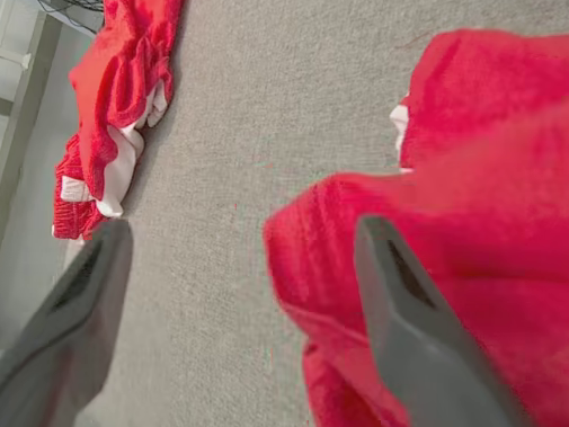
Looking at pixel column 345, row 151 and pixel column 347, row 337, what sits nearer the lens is pixel column 347, row 337.
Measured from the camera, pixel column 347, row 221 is 136 mm away.
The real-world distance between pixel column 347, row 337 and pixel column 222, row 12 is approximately 246 mm.
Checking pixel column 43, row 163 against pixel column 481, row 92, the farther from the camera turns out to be pixel column 43, row 163.
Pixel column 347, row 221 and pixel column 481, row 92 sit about 49 mm from each other.
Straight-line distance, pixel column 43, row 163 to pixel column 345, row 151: 2235 mm.
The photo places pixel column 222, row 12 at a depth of 320 mm.
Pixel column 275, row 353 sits 223 mm from the camera.
